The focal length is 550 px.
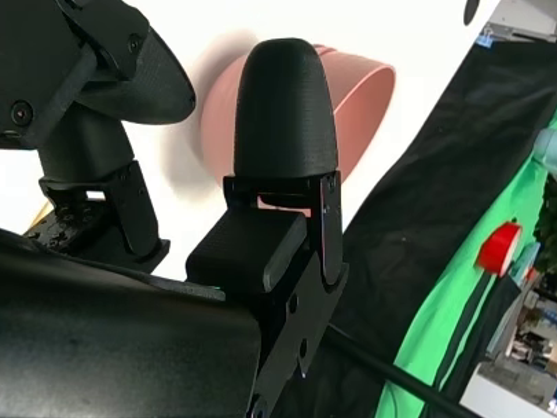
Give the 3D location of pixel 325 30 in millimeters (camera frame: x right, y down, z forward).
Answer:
(39, -148, 447)

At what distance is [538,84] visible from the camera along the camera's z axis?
3.307 feet

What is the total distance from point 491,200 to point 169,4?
755mm

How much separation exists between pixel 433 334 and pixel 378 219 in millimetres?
212

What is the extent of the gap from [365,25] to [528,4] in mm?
1614

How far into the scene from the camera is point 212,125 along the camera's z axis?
34.7 cm

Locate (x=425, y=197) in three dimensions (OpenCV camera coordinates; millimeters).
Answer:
(257, -21, 955)

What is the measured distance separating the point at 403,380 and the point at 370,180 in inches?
13.16

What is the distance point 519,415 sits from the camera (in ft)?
6.280

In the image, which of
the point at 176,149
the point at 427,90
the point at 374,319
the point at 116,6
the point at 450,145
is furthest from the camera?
the point at 450,145

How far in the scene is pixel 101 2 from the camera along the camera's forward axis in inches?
3.40

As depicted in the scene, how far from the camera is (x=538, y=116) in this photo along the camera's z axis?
0.991m

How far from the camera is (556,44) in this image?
1.049 metres

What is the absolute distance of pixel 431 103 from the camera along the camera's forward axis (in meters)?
0.750

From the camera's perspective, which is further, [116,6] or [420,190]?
[420,190]

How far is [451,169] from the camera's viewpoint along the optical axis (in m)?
0.967

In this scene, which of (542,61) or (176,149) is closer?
(176,149)

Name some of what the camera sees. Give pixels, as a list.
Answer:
- pink bowls [352, 105]
